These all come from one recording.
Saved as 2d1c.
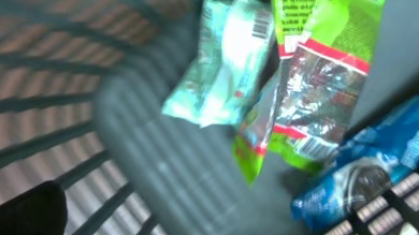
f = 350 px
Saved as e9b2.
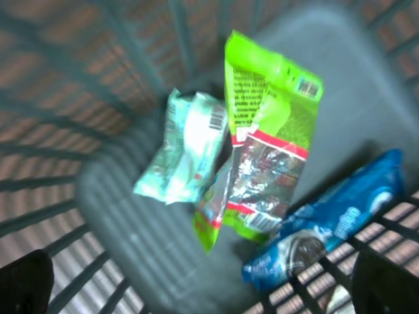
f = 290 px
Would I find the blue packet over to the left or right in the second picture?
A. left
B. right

B. right

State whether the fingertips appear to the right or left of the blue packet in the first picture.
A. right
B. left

B. left

